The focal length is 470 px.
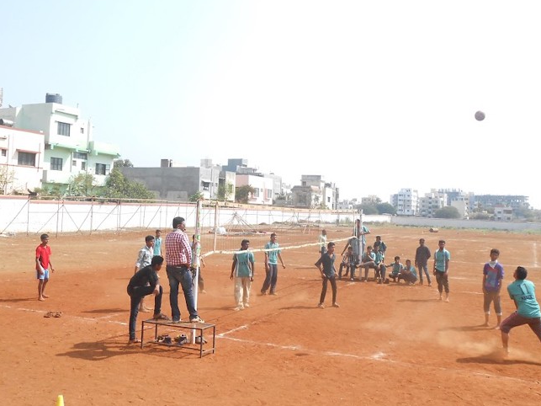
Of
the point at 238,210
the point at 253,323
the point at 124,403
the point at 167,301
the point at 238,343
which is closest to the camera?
the point at 124,403

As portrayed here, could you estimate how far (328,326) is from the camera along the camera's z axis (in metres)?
12.0

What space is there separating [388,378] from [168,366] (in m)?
3.85

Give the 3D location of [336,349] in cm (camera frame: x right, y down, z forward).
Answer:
(138, 306, 988)

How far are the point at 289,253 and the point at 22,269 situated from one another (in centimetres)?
1754

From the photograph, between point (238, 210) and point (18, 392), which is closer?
point (18, 392)

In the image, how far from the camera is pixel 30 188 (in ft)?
162

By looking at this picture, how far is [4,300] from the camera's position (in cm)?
1394

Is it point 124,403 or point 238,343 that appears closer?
point 124,403

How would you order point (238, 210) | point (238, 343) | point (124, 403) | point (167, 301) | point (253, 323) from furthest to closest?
point (238, 210), point (167, 301), point (253, 323), point (238, 343), point (124, 403)

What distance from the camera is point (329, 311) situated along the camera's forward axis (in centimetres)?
1404

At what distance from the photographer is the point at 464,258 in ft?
111

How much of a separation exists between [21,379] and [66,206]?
121 feet

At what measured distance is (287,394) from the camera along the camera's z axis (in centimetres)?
726

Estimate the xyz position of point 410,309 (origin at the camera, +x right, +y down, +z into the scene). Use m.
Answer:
(4.36, 3.32, 14.65)

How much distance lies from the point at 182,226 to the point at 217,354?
8.89 feet

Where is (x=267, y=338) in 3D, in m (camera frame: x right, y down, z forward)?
(-0.05, 3.05, 10.70)

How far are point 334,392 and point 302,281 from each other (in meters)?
12.7

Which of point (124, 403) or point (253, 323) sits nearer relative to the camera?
point (124, 403)

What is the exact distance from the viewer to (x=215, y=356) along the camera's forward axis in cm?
917

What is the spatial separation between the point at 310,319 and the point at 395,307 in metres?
3.59

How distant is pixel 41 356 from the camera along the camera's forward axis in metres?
8.88

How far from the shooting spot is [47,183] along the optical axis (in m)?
52.7
